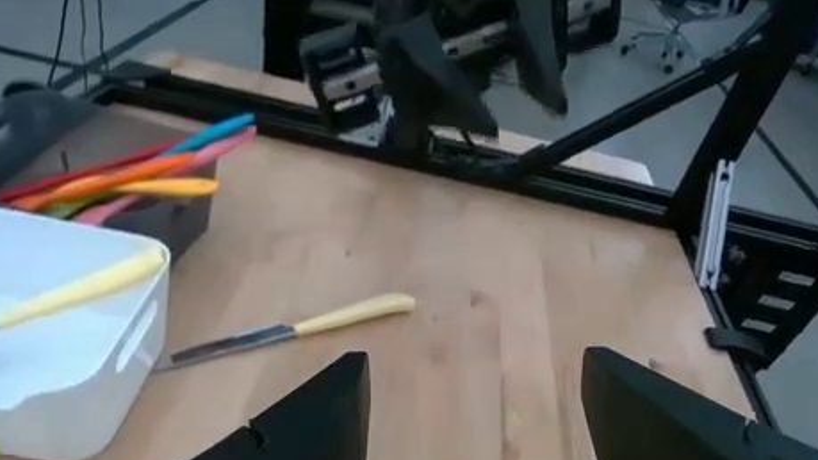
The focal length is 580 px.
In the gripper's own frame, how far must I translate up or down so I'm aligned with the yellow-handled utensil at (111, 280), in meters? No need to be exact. down by 0.08
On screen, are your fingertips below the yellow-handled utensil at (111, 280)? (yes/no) yes
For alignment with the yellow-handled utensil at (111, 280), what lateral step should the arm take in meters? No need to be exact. left by 0.21
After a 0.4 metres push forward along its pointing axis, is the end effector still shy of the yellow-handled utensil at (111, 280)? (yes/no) no
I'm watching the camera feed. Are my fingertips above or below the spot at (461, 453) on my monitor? above
